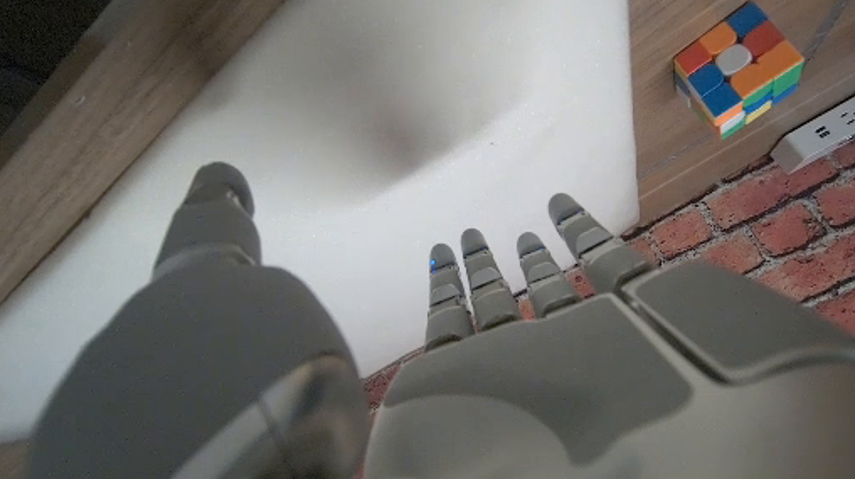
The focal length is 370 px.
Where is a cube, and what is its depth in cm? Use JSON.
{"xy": [739, 68], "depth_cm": 25.7}
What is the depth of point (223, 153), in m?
0.19
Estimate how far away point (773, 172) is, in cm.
64.4
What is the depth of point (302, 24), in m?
0.15
